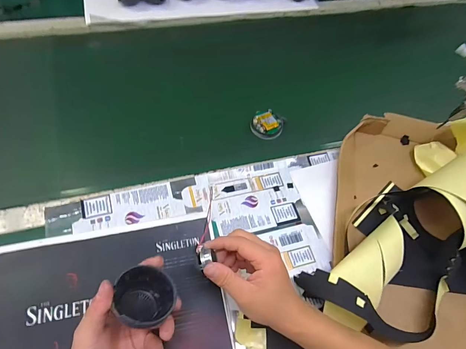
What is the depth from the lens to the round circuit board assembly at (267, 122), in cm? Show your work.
Edge pixels: (249, 124), (284, 124)
Real size across the view ≈ 6.5 cm
Apparent size = 284 − 249 = 35 px
Focal length ≈ 300 px
Distance from the camera = focal length × real size / apparent size = 300 × 6.5 / 35 = 55.7 cm
